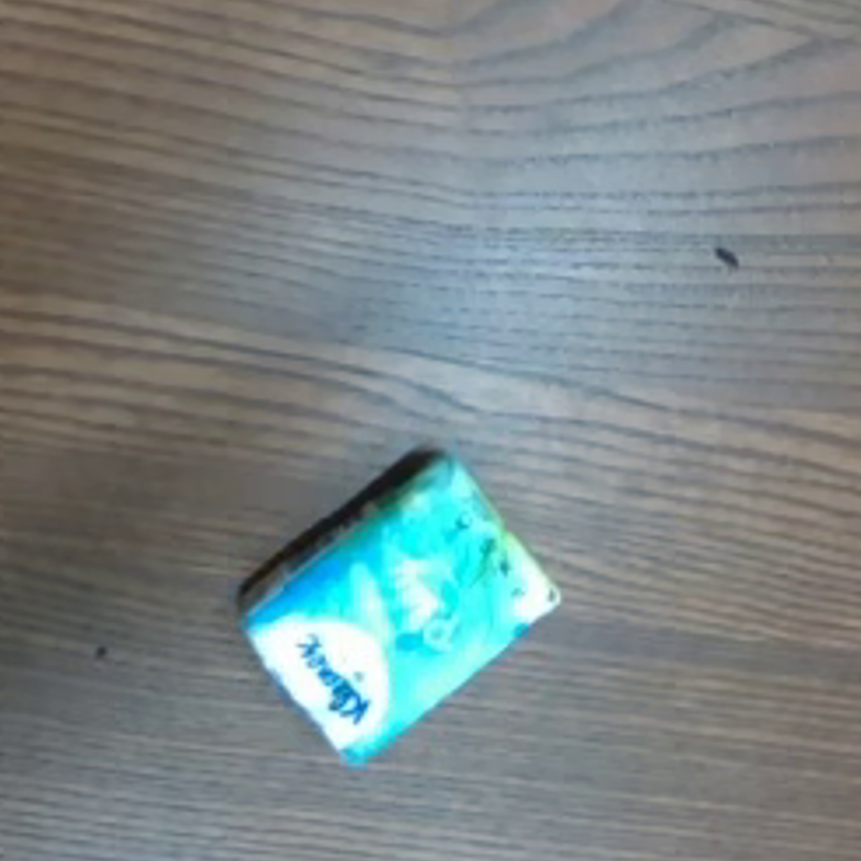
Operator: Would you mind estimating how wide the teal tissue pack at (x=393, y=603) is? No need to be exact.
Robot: Maybe 0.07 metres.
